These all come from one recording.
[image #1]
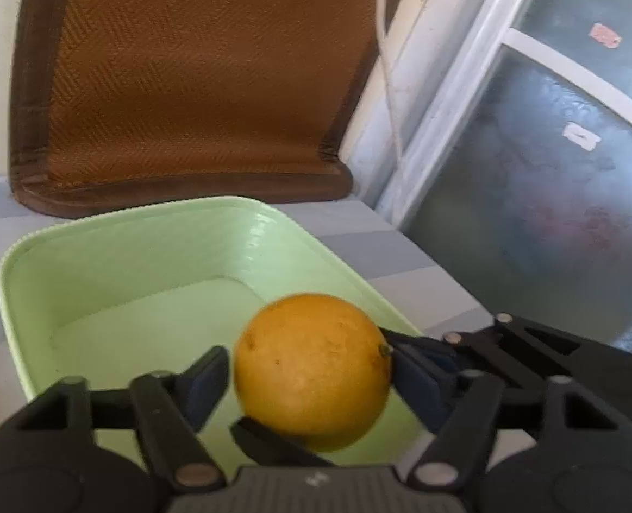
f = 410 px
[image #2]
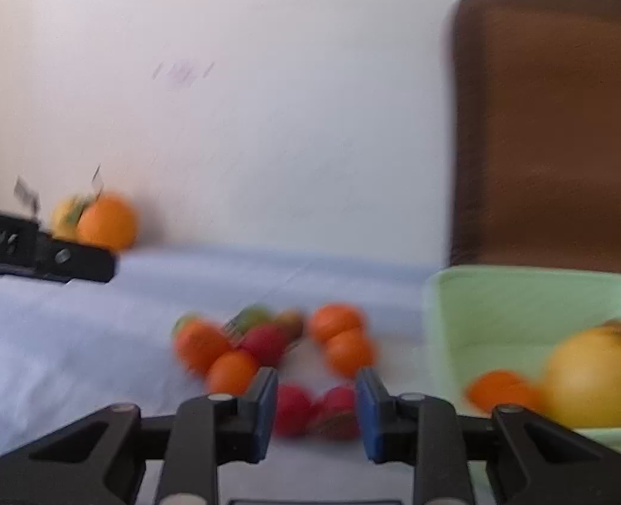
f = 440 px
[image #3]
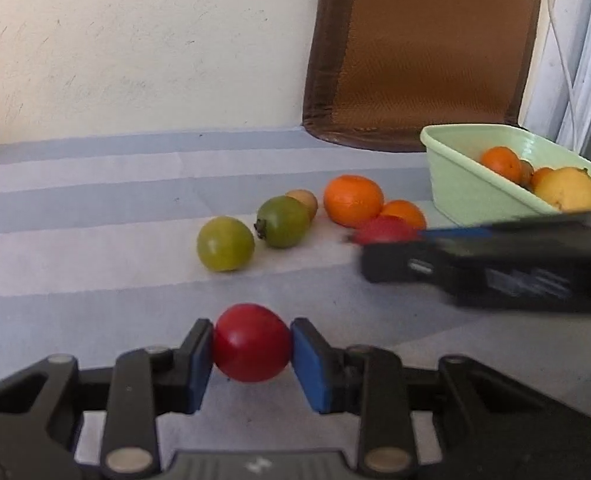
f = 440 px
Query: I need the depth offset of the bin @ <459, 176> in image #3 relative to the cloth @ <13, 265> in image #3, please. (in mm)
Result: about 83 mm
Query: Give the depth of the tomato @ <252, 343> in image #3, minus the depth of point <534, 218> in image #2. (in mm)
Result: -280 mm
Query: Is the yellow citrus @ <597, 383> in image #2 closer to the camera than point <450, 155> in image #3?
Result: yes
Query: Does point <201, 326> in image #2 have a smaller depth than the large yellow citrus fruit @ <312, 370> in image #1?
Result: no
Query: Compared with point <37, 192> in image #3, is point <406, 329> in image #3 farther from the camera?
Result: no
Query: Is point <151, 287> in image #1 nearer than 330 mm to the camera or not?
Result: yes
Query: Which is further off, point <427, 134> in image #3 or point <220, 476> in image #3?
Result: point <427, 134> in image #3
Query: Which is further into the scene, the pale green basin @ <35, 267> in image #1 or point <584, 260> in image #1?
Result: point <584, 260> in image #1
